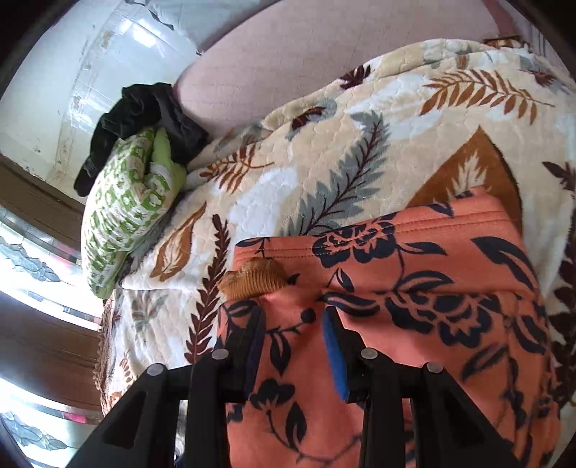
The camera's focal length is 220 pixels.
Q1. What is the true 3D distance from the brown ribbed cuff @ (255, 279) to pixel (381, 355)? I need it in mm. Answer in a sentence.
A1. The actual distance between the brown ribbed cuff @ (255, 279) and pixel (381, 355) is close to 105 millimetres.

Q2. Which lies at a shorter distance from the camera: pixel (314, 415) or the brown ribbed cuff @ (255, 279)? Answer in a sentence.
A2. Out of pixel (314, 415) and the brown ribbed cuff @ (255, 279), closest to the camera is pixel (314, 415).

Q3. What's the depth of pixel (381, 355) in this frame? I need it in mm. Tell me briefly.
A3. The photo places pixel (381, 355) at a depth of 76 millimetres.

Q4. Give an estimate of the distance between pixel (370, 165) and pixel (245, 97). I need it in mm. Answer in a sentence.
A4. The real-world distance between pixel (370, 165) and pixel (245, 97) is approximately 251 millimetres.

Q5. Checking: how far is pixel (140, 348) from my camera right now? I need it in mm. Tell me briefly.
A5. Judging by eye, pixel (140, 348) is 320 millimetres from the camera.

